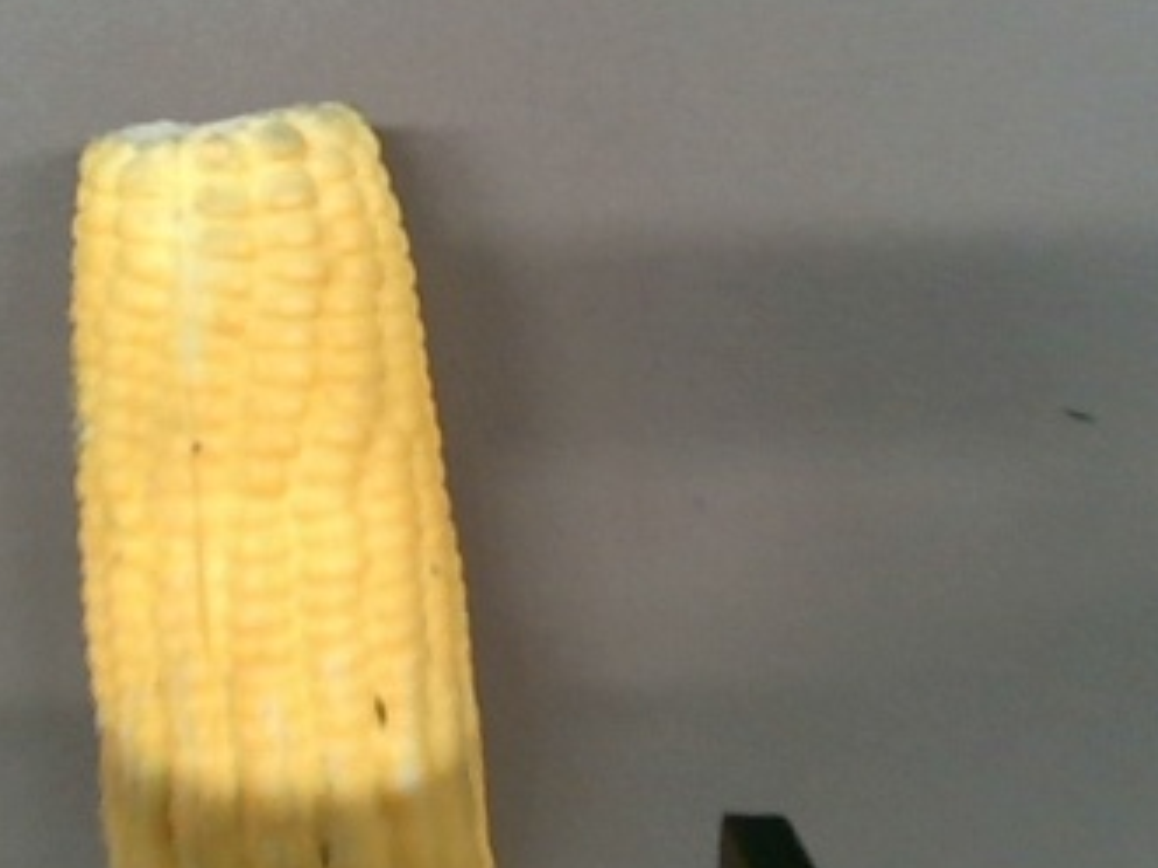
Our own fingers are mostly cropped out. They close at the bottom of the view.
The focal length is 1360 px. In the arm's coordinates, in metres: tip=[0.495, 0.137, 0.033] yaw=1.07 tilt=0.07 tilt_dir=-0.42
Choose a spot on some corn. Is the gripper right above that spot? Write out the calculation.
Corn: pixel (267, 554)
Going straight down, the gripper lands at: (332, 845)
Gap right in the image: about -0.007 m
Gap up in the image: about 0.037 m
Image right, in the arm's axes = (cos(yaw), sin(yaw)) = (cos(1.07), sin(1.07)) = (0.480, 0.877)
Image up, in the arm's axes = (-sin(yaw), cos(yaw)) = (-0.877, 0.480)
Move = gap right * image right + gap up * image up = -0.007 * (0.480, 0.877) + 0.037 * (-0.877, 0.480) = (-0.036, 0.012) m
Target = tip + move = (0.495, 0.137) + (-0.036, 0.012) = (0.459, 0.149) m
Length of the move = sqrt((-0.036)^2 + 0.012^2) = 0.038 m
Lined up (within 0.02 m)? 0.038 >= 0.02, so no
